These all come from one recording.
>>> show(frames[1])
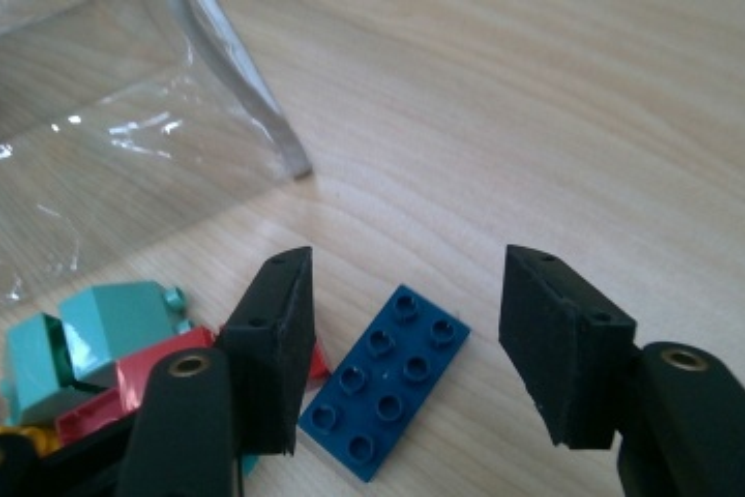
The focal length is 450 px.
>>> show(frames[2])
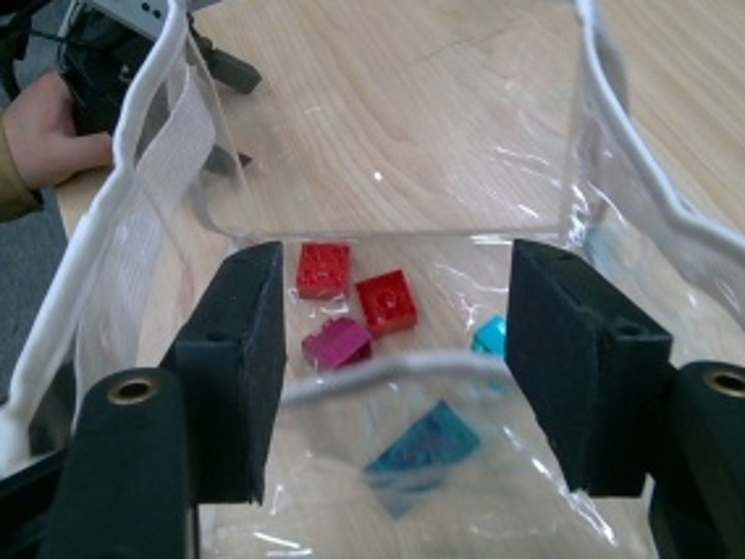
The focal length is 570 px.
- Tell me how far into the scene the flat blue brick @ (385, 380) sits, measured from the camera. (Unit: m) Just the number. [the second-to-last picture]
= 0.160
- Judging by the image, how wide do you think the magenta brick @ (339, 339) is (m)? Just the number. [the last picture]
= 0.041
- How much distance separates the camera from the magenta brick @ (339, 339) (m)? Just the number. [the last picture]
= 0.323
